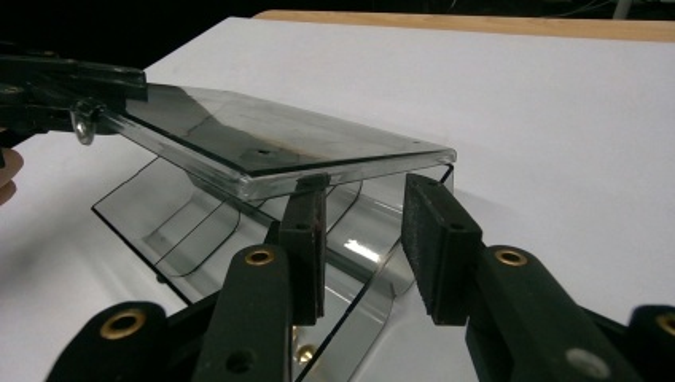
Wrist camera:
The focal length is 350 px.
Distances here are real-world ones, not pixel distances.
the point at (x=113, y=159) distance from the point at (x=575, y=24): 48.2 cm
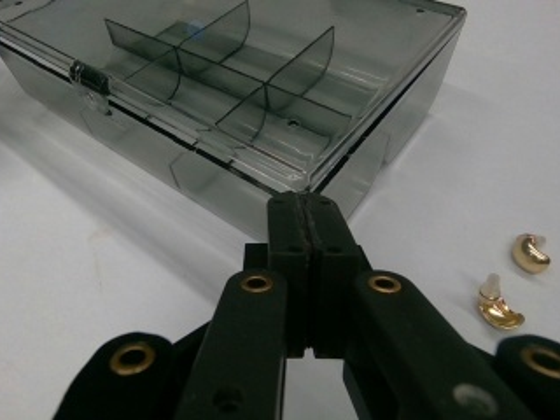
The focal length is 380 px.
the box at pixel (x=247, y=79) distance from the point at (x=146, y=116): 6.1 cm
